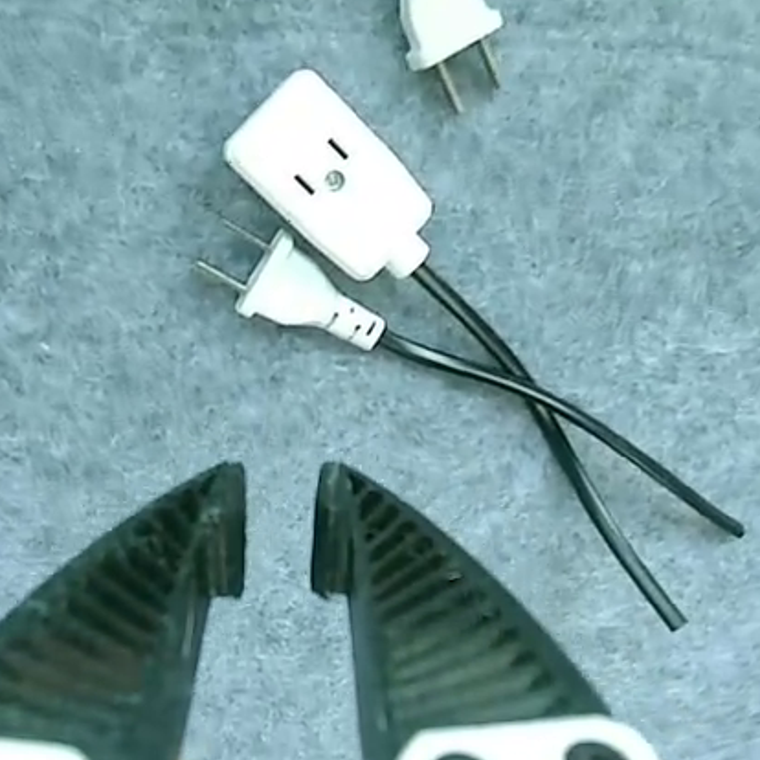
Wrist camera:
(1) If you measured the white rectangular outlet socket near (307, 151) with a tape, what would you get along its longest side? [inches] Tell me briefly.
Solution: The longest measurement of the white rectangular outlet socket near (307, 151) is around 1.9 inches.
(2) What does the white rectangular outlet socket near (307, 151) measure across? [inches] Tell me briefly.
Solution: The white rectangular outlet socket near (307, 151) is roughly 1.2 inches across.
